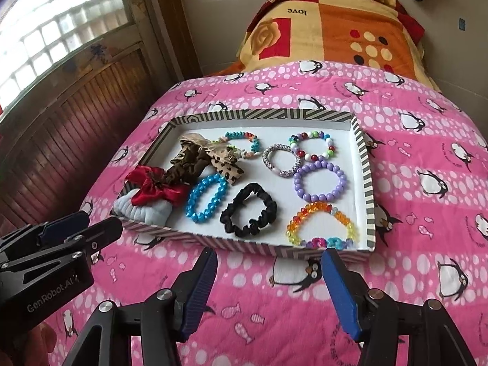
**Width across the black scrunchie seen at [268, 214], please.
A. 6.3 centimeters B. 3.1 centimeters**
A.

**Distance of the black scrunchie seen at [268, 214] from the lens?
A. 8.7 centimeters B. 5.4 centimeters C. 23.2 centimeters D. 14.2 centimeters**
C.

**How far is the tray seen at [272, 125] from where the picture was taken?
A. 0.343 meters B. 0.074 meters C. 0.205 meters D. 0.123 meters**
A.

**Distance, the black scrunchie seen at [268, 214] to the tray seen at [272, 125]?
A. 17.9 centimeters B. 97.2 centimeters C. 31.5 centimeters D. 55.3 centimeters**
A.

